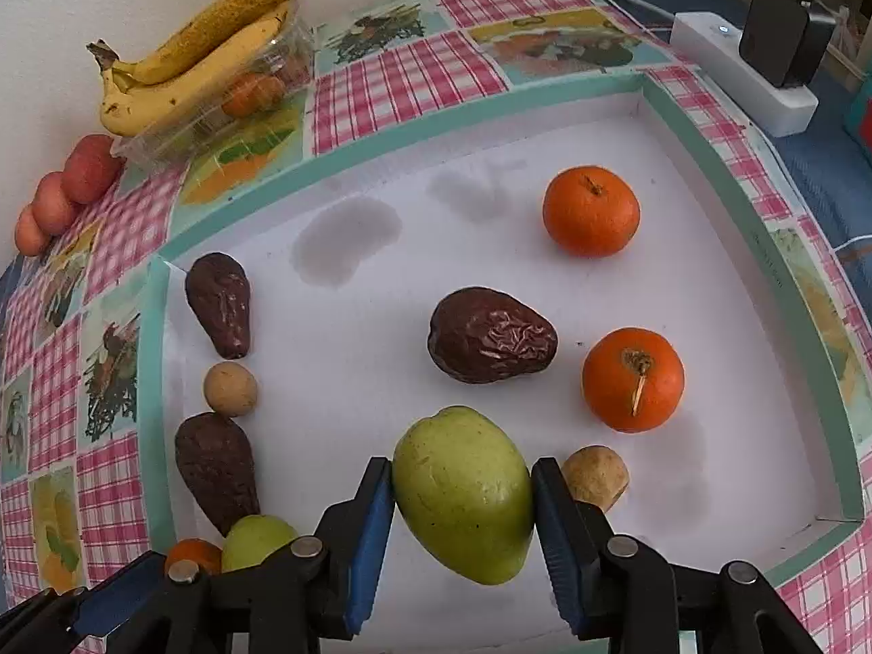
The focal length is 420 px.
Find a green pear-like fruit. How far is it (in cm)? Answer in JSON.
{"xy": [462, 485], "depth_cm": 10.3}
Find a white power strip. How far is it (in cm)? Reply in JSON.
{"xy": [755, 91], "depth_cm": 16.8}
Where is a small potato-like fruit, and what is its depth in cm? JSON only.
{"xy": [229, 390], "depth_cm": 16.2}
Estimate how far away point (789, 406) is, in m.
0.135
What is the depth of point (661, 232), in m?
0.166
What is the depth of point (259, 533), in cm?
13.1
